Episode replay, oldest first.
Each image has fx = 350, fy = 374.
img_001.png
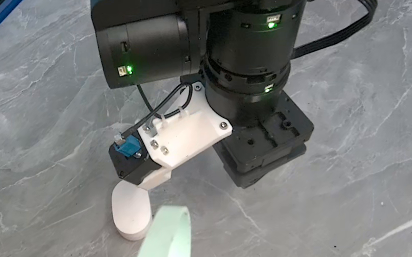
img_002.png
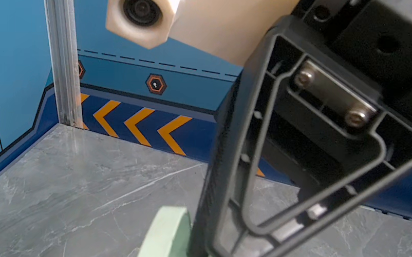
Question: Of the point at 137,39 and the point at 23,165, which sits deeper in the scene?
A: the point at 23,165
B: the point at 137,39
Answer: A

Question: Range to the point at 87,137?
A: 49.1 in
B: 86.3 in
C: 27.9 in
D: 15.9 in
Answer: C

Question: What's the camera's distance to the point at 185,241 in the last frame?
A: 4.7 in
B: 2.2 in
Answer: A

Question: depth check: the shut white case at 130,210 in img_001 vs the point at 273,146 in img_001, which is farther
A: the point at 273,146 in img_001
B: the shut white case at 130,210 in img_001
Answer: B

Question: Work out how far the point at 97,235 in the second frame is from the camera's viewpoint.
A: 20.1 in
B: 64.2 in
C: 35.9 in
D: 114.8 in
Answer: A

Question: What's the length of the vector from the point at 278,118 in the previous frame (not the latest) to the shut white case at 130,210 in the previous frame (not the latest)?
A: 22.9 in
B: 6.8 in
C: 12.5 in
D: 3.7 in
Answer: B

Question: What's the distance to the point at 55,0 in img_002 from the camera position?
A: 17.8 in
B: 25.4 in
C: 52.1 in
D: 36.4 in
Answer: B

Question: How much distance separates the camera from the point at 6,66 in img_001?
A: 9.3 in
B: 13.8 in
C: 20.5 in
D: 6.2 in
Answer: C

